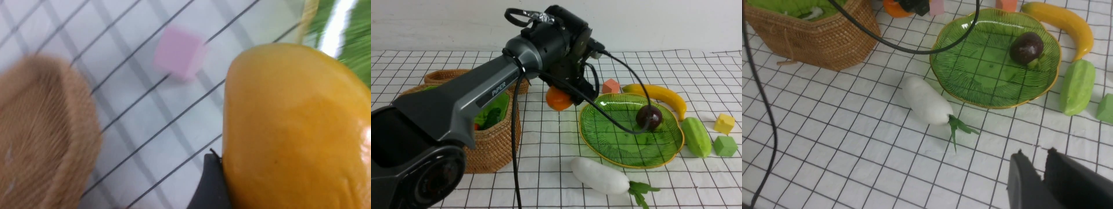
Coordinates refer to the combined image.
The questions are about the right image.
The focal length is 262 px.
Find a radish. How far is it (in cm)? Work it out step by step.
Pixel: (928, 100)
Edge pixels: (926, 122), (947, 100)
Apparent span = √((947 − 926)² + (122 − 100)²) = 30 px
True span ≈ 5.3 cm
Distance = focal length × true span / apparent span = 262 × 5.3 / 30 = 46.3 cm
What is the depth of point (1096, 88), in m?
0.494
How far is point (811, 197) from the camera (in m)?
0.446
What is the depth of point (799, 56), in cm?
58.6
